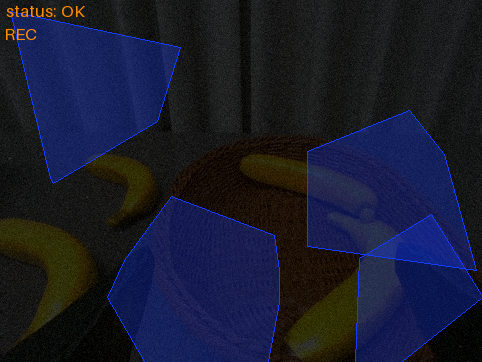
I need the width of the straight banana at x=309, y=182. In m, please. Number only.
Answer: 0.040
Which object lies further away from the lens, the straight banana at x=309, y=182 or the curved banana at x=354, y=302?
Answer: straight banana
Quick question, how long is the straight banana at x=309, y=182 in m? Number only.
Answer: 0.175
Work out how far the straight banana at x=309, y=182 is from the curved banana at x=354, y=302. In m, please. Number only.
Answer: 0.184
